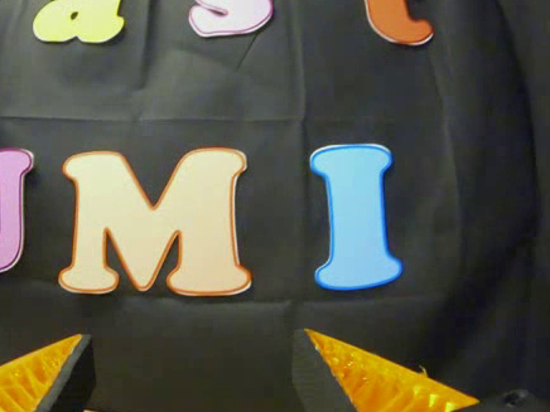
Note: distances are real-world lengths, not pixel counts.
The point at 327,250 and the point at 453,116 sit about 41.2 cm from each other.
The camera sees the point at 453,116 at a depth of 81.0 cm.
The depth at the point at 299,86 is 83.4 cm.
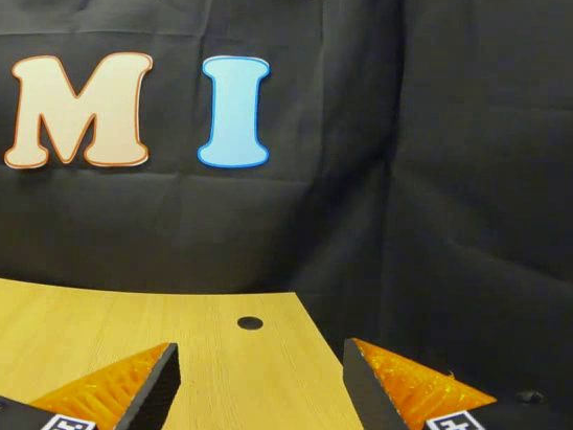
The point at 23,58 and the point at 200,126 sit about 54.5 cm from each other.
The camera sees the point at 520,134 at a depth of 53.6 cm.
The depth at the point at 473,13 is 57.4 cm.
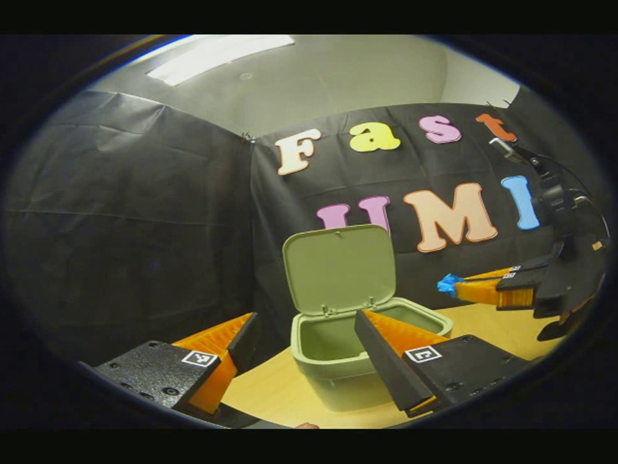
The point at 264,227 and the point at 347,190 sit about 43.3 cm from each other.
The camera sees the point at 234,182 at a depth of 95.9 cm.
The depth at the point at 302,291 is 34.9 cm.
